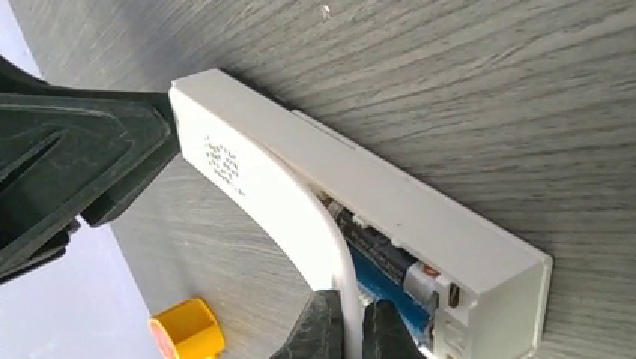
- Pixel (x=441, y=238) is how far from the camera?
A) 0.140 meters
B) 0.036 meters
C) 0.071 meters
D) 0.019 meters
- A
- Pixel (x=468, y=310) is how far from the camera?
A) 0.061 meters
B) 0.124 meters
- B
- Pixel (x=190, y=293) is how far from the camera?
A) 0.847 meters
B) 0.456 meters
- B
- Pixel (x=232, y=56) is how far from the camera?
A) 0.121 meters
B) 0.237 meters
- B
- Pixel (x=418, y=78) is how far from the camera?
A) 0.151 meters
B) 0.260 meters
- A
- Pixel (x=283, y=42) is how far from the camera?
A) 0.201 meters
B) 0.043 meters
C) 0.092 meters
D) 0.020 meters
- A
